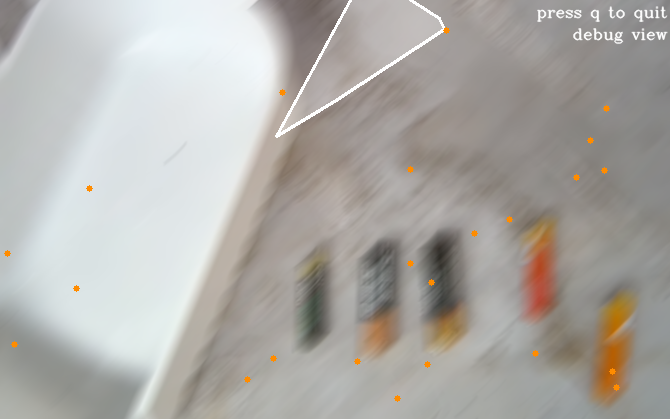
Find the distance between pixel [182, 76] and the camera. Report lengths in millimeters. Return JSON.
{"result_mm": 330}
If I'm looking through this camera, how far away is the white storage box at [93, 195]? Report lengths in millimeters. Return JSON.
{"result_mm": 329}
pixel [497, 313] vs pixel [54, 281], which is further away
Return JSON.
{"result": "pixel [54, 281]"}
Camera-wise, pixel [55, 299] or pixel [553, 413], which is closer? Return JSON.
{"result": "pixel [553, 413]"}
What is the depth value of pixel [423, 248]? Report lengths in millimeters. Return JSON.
{"result_mm": 281}
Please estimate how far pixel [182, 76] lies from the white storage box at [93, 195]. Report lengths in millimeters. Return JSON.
{"result_mm": 91}
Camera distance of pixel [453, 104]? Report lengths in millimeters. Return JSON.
{"result_mm": 291}
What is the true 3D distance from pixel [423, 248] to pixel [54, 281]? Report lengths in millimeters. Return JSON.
{"result_mm": 227}
